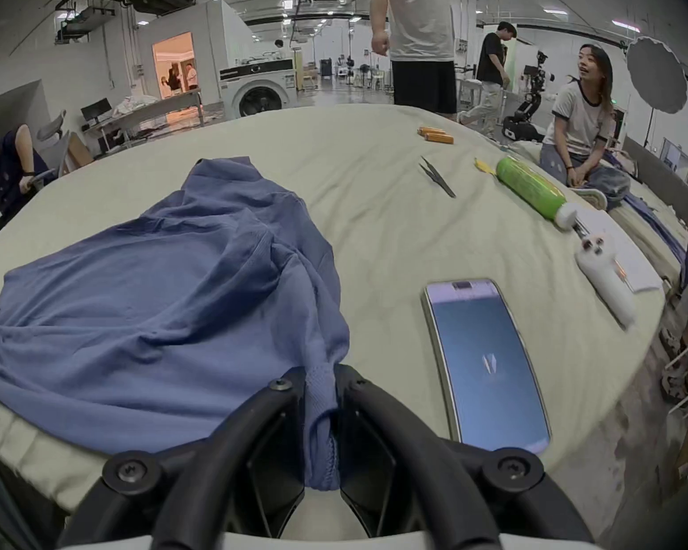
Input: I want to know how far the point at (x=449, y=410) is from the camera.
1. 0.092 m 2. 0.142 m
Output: 2
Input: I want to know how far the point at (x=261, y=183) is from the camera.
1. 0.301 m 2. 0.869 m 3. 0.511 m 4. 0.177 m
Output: 1
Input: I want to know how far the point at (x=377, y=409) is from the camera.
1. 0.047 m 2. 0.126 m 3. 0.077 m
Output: 3
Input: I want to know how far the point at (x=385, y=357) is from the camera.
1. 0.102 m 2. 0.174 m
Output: 2
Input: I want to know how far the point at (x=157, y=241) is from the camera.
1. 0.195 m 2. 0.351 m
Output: 1
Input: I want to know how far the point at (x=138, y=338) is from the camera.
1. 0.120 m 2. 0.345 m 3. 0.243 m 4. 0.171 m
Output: 1
